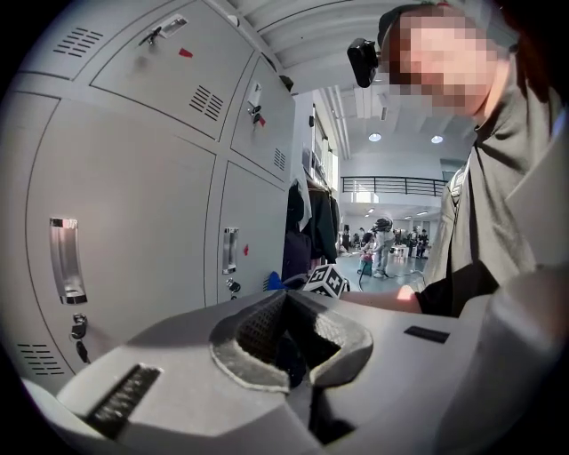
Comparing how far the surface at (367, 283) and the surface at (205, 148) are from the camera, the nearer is the surface at (205, 148).
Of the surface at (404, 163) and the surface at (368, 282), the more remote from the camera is the surface at (404, 163).
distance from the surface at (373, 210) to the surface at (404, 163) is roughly 2.29m
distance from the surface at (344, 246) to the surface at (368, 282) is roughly 2.23m
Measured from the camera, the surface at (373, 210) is 4.64m away.
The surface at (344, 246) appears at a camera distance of 4.67m.
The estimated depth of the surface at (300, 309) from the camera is 0.09m.
